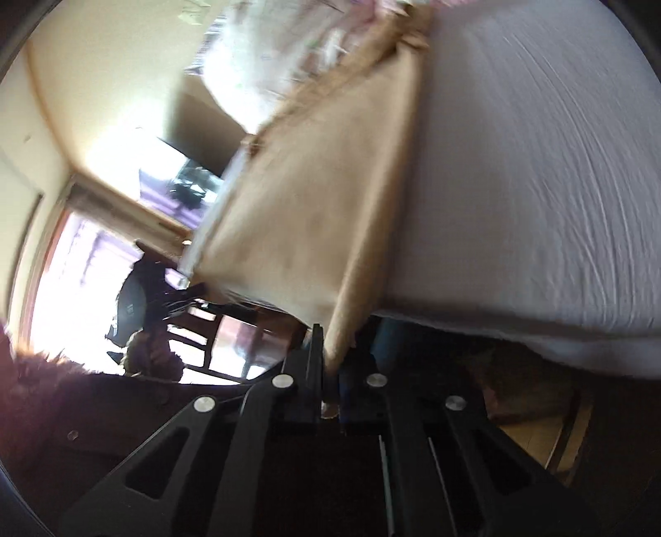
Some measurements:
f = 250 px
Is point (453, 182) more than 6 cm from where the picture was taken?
Yes

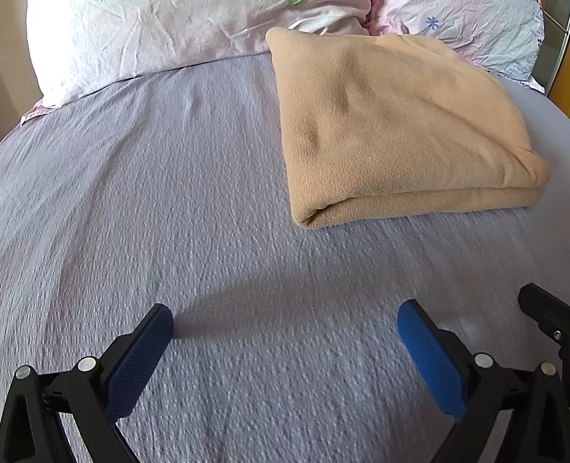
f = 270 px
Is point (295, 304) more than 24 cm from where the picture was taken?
No

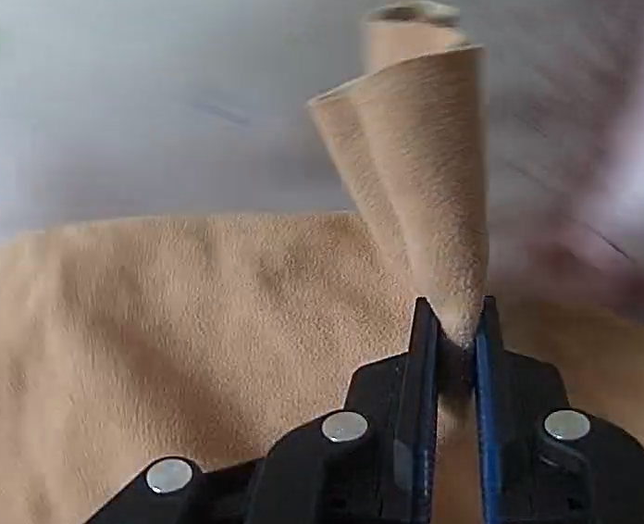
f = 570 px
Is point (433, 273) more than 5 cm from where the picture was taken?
Yes

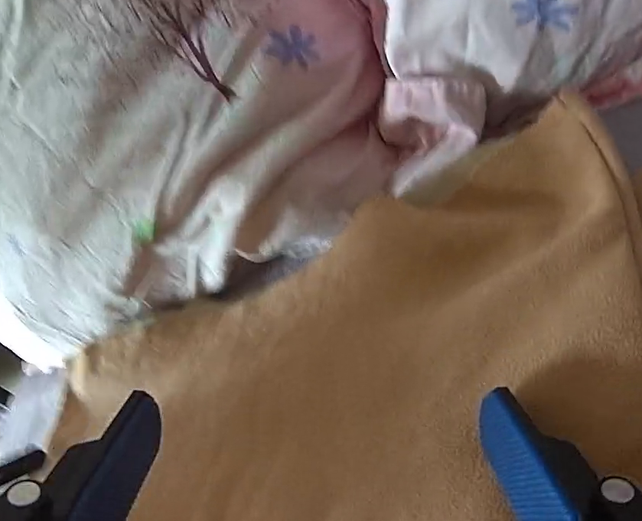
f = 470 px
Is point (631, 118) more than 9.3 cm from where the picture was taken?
Yes

